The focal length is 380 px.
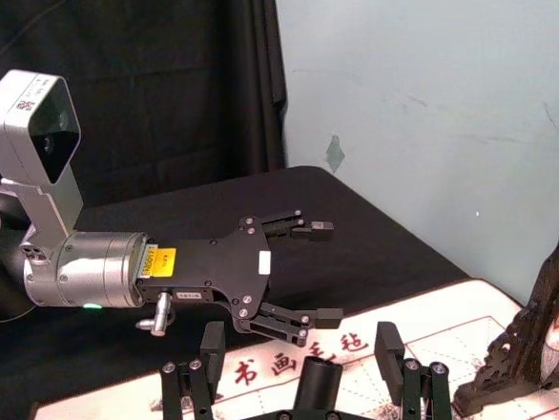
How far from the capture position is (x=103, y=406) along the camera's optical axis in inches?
13.05

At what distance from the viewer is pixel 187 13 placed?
0.809 metres

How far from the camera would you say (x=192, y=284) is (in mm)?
277

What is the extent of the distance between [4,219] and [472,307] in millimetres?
436

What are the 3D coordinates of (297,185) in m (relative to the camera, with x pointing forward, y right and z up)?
(0.698, 0.033, 0.045)

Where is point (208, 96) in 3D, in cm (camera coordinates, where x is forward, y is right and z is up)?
(89.9, -16.9, 26.9)

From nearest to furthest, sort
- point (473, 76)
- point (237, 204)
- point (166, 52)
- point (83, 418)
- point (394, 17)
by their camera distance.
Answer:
point (83, 418)
point (473, 76)
point (394, 17)
point (237, 204)
point (166, 52)

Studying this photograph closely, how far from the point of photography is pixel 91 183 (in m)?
0.848

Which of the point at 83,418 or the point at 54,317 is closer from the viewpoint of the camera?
the point at 83,418

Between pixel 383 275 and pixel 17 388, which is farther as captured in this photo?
pixel 383 275

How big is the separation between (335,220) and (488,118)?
0.257m

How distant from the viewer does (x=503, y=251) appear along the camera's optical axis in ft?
1.308

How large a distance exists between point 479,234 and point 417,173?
120 millimetres

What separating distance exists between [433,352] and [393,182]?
0.276 metres

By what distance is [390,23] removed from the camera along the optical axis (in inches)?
19.82

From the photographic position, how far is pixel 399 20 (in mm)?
487

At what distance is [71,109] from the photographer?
220 millimetres

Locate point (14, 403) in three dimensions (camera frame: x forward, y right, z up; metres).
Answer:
(0.342, -0.243, -0.178)

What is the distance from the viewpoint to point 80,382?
0.356 metres

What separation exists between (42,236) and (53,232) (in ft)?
0.037

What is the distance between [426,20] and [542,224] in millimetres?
267

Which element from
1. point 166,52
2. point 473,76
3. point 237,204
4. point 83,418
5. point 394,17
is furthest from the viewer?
point 166,52

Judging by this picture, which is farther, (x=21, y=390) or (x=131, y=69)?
(x=131, y=69)
